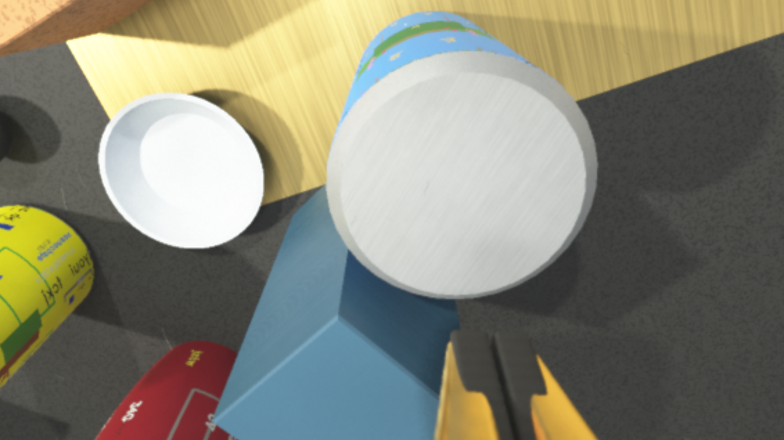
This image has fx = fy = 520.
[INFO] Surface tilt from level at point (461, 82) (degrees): 0
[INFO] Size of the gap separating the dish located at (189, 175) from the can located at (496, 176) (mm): 48
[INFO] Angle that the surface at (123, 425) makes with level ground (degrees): 88
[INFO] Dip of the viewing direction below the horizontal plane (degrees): 64
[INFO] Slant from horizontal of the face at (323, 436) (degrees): 0
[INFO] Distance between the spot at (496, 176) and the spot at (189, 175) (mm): 177
